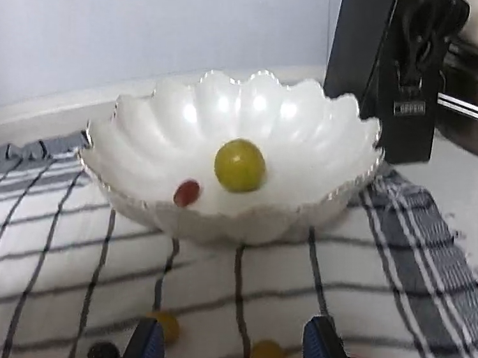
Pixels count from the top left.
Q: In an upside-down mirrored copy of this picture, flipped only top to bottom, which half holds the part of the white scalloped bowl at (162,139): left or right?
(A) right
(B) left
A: B
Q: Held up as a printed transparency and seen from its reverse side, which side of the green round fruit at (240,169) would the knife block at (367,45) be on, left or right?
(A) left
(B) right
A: A
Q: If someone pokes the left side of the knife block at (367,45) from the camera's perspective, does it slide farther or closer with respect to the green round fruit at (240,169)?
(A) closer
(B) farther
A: B
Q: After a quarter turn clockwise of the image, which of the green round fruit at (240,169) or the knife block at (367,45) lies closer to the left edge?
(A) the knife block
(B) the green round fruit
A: B
